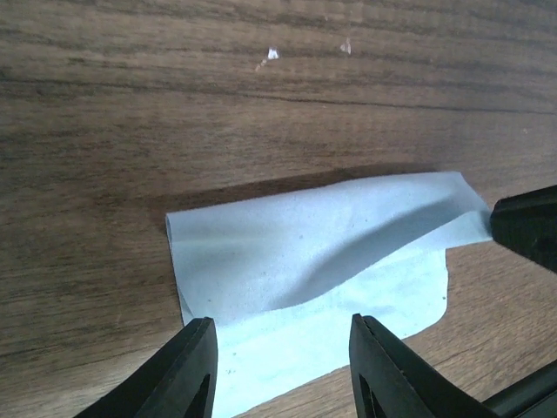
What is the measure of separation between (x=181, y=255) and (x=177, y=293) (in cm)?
1.4

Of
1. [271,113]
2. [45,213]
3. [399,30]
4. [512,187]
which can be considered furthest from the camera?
[512,187]

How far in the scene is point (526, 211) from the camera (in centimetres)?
12.1

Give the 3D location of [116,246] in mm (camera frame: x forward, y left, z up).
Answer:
(107, 52, -11)

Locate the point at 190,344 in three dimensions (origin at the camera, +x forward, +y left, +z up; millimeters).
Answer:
(74, 20, -29)

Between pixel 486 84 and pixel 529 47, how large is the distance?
0.043 meters

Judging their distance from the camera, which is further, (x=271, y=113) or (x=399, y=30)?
(x=399, y=30)

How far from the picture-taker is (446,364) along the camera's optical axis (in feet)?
0.624

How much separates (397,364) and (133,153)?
0.093 metres

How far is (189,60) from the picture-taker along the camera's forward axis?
0.363 ft

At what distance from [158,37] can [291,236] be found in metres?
0.080

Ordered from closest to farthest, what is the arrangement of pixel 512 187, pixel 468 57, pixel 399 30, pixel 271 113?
pixel 271 113, pixel 399 30, pixel 468 57, pixel 512 187

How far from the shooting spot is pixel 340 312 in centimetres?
15.1

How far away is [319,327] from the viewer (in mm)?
147

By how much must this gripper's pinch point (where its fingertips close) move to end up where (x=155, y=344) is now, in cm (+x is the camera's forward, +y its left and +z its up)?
(2.1, 4.4, -1.1)

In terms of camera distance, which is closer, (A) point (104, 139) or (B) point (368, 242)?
(A) point (104, 139)

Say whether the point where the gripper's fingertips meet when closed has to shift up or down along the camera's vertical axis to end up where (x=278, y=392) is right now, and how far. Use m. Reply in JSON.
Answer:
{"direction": "down", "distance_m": 0.040}

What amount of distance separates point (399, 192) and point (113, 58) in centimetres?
11.2

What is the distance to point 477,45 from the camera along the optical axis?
17.2cm

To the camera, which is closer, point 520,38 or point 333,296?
point 333,296

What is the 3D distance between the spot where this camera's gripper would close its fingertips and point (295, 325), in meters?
0.048

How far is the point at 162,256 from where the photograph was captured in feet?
0.374

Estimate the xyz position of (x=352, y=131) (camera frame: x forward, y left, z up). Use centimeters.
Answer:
(14.3, -2.9, 3.4)

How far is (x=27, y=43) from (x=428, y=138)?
0.517 ft

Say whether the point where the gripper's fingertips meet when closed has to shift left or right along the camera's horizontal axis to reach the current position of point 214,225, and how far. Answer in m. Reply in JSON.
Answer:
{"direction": "left", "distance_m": 0.024}

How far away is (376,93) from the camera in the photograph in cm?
14.6

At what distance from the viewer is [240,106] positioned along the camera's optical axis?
0.394ft
